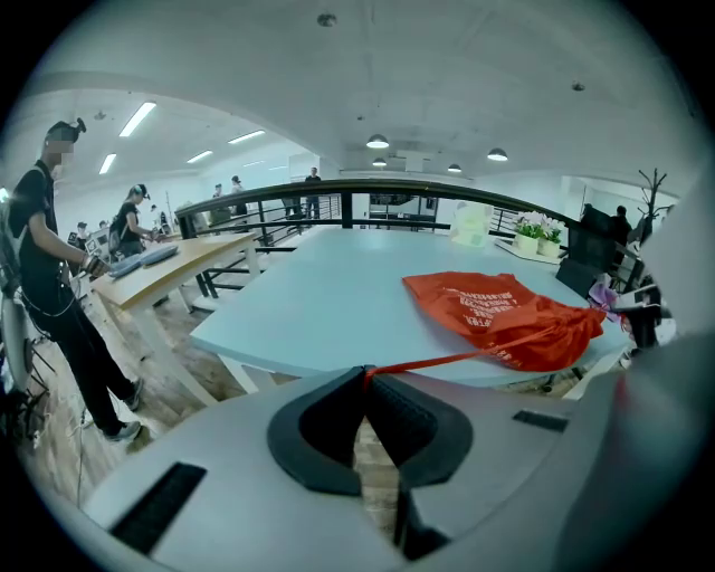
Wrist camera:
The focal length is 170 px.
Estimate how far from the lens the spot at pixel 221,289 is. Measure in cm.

151.5 cm

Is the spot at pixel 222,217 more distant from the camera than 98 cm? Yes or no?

yes

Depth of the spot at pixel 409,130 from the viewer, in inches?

145.7 in

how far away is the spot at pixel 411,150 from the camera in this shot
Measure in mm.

4631 mm

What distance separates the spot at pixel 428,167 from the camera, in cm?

509.9 cm

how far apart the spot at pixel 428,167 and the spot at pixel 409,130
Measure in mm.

1758 mm

